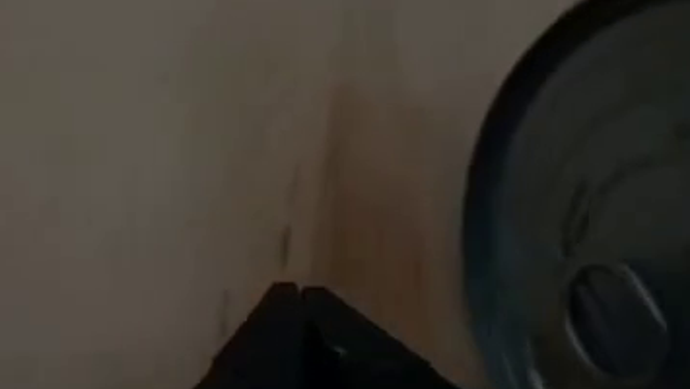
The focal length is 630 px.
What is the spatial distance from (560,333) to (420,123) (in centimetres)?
6.4

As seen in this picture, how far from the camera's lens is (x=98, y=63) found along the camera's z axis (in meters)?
0.133

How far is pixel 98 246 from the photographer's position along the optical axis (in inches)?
4.37

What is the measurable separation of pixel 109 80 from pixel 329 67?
52 millimetres

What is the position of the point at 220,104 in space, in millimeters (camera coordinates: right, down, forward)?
(-28, -20, 137)

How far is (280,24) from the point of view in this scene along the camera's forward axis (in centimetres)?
15.5

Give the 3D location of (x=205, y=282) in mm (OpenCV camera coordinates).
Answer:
(-26, 17, 115)

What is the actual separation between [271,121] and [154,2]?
0.043 metres

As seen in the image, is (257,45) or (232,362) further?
(257,45)

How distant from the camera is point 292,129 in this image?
139 mm

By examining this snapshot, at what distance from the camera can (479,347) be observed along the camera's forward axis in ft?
0.404

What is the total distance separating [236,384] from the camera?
68mm

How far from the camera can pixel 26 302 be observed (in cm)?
10.2

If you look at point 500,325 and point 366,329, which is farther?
point 500,325

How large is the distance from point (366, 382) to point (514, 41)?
0.447ft

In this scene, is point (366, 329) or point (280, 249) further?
point (280, 249)

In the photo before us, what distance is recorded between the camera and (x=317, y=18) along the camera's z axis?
0.160 meters
